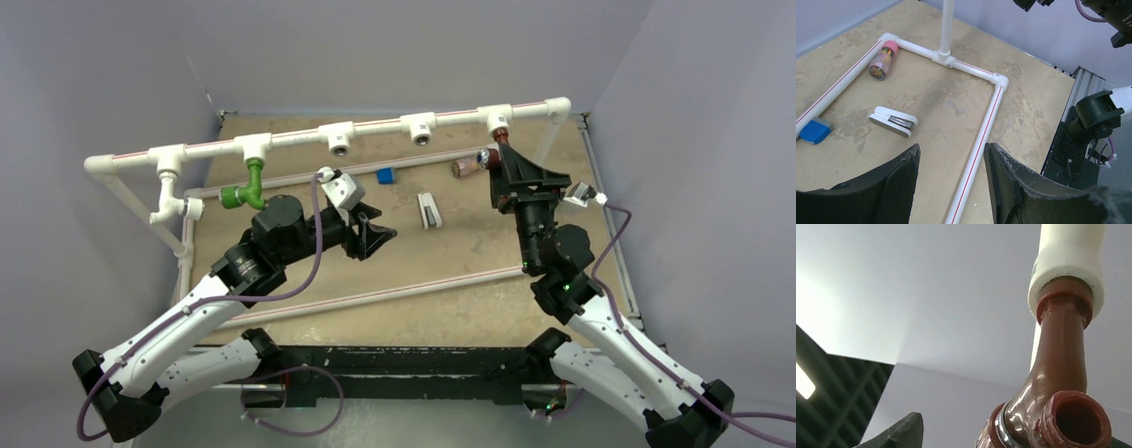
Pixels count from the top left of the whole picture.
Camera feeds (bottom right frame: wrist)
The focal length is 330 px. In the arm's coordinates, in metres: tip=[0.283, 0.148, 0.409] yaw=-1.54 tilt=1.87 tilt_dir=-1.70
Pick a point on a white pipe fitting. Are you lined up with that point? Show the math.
White pipe fitting: pixel (1067, 252)
Where the gripper would land, going straight down: (996, 420)
Gap right in the image ≈ 0.063 m
Gap up in the image ≈ -0.055 m (as if seen from straight overhead; perspective puts the point's pixel above the landing spot)
Image right, in the arm's axes = (cos(yaw), sin(yaw)) = (cos(-1.54), sin(-1.54)) = (0.031, -1.000)
Image up, in the arm's axes = (-sin(yaw), cos(yaw)) = (1.000, 0.031)
Move = gap right × image right + gap up × image up = 0.063 × (0.031, -1.000) + (-0.055) × (1.000, 0.031) = (-0.053, -0.065) m
Goal = tip + move = (0.283, 0.148) + (-0.053, -0.065) = (0.230, 0.083) m
Length of the move = √((-0.053)² + (-0.065)²) = 0.084 m
Lined up (within 0.02 m)? 0.084 ≥ 0.02, so no
